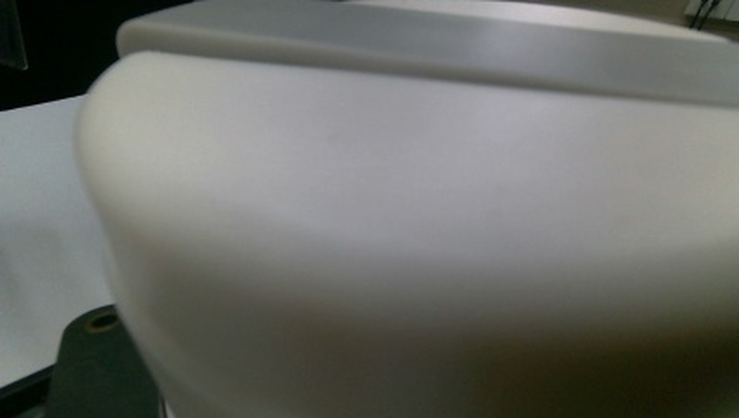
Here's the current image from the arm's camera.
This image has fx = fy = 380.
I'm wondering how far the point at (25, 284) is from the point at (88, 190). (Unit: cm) 7.2 centimetres
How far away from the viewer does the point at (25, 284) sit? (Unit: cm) 16.7 centimetres
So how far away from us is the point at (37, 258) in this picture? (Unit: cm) 18.0 centimetres
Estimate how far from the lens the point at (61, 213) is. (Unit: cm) 20.7 centimetres
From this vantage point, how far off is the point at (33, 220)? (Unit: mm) 202 millimetres
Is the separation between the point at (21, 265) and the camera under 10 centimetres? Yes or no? No
